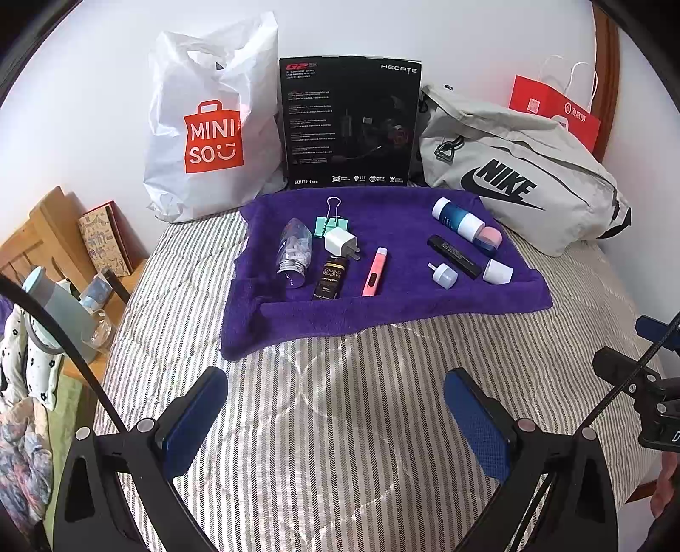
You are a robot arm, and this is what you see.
Is the striped bed at [383, 425] more in the foreground than the purple towel at [383, 314]?
A: No
B: Yes
-> B: Yes
Camera-to-spot at [334, 267] range?
A: 0.287 meters
B: 0.522 meters
-> A: 0.287 meters
Pick the nearer of the spot at [318, 508] and the spot at [298, 144].
A: the spot at [318, 508]
B: the spot at [298, 144]
-> A: the spot at [318, 508]
So how far is the striped bed at [383, 425] from the purple towel at [383, 314]?
A: 0.101 meters
B: 0.029 meters
C: 0.054 meters
D: 0.189 meters
-> A: 0.101 meters
What's the camera's distance to the spot at [189, 249]?
A: 0.205 meters
B: 0.563 meters
C: 0.340 meters
D: 0.932 meters
-> C: 0.340 meters
